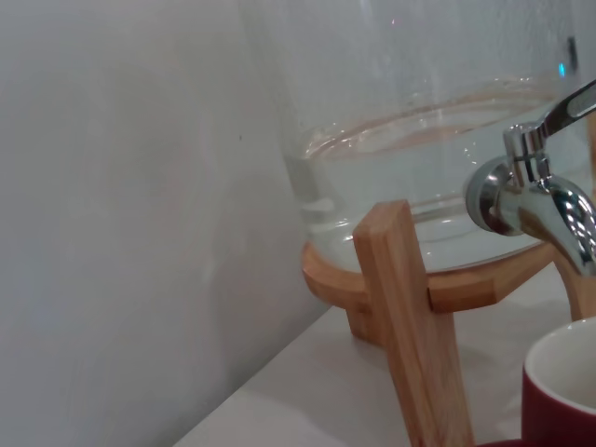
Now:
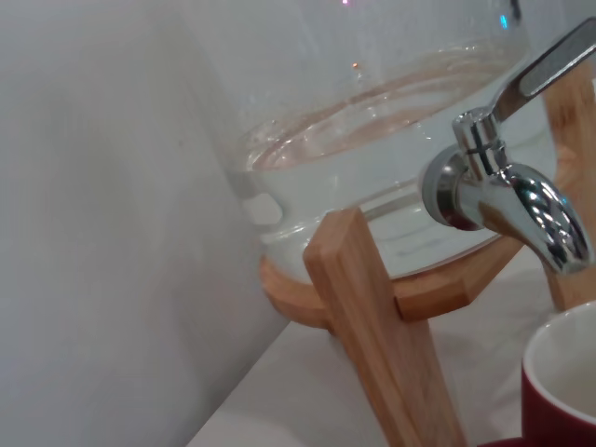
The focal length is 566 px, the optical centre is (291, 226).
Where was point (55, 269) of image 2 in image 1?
[115, 231]
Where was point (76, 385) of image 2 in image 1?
[117, 340]
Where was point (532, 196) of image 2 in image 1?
[568, 205]
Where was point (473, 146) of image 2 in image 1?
[520, 154]
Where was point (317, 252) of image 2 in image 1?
[366, 230]
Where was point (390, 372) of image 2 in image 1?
[416, 353]
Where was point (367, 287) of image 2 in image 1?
[406, 271]
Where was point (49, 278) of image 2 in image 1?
[109, 239]
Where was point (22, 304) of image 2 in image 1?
[83, 257]
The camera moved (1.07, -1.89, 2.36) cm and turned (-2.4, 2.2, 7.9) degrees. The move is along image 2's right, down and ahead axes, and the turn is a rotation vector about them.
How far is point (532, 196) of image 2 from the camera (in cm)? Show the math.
Match in image 1: (568, 205)
Lens distortion: small
With the camera's turn undone = (568, 205) rotated by (2.4, -2.2, -7.9) degrees = (536, 146)
Parallax in y = 146 - 196 = -50 px
Pixels from centre = 146 - 226 = -80 px
Depth = (focal length * move down - pixels from centre * move ahead) / parallax = (566 * (-1.89) - (-80) * 2.36) / (-50) = (-1069.74 - (-188.8)) / (-50) = -880.94 / (-50) = 17.6 cm
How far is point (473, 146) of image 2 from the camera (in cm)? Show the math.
Match in image 1: (520, 154)
Lens distortion: small
With the camera's turn undone = (520, 154) rotated by (2.4, -2.2, -7.9) degrees = (483, 102)
Parallax in y = 102 - 146 = -44 px
Pixels from centre = 102 - 226 = -124 px
Depth = (focal length * move down - pixels from centre * move ahead) / parallax = (566 * (-1.89) - (-124) * 2.36) / (-44) = (-1069.74 - (-292.64)) / (-44) = -777.1 / (-44) = 17.7 cm
